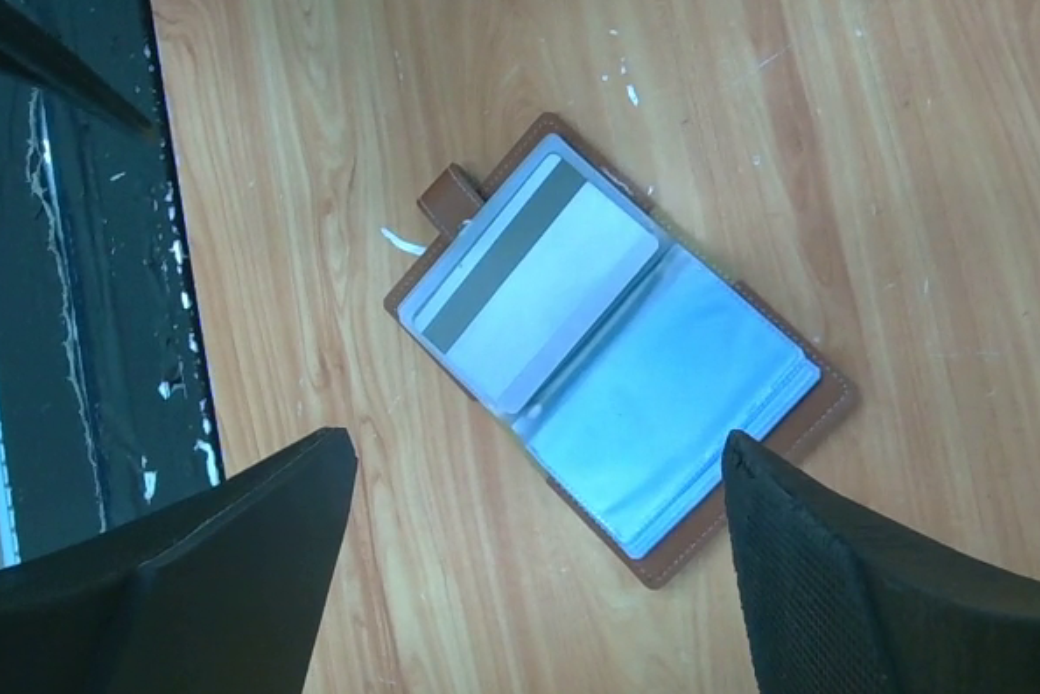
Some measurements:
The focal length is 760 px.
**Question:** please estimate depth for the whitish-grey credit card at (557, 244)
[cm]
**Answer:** 28.1 cm

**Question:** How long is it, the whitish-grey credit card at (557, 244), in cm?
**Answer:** 9.2 cm

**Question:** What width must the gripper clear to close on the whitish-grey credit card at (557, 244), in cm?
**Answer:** 6.2 cm

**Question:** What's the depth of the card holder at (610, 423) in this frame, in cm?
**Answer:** 27.5 cm

